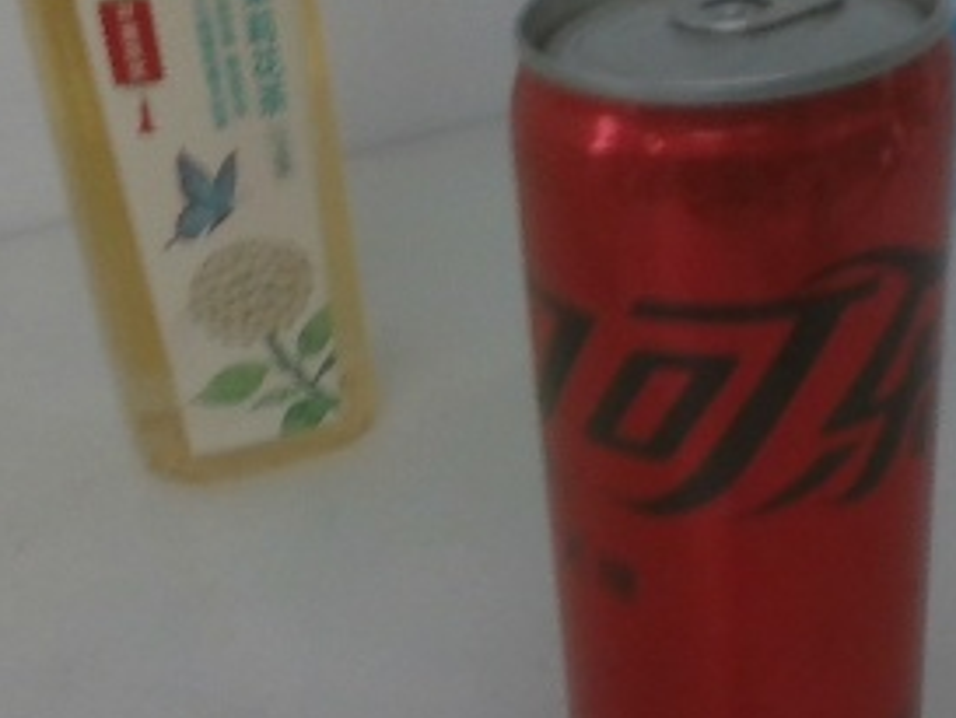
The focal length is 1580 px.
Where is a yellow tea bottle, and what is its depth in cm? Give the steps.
Location: (197, 159)
Endpoints: (69, 171), (334, 125)
Size in pixels = sqrt((334 - 69)^2 + (171 - 125)^2) = 269 px
Real size: about 5.8 cm
Depth = focal length * real size / size in pixels = 1580 * 5.8 / 269 = 34.1 cm
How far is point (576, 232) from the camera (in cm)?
18.8
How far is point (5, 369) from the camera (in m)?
0.45
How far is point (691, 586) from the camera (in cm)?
21.5
